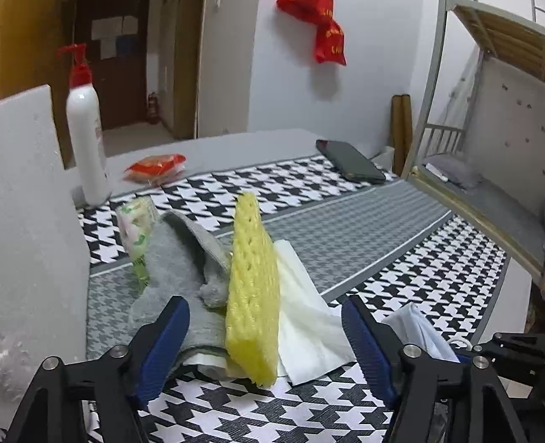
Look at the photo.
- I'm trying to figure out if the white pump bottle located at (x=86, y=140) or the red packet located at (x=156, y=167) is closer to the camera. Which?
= white pump bottle
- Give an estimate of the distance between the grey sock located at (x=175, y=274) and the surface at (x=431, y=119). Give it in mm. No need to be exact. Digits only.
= 2428
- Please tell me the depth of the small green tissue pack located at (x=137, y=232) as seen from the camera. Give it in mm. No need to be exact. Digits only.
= 154
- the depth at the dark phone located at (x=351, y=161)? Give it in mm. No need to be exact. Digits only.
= 428
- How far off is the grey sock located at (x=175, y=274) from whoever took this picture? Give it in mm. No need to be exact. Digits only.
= 154
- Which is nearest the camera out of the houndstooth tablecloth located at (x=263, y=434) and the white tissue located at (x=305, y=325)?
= houndstooth tablecloth
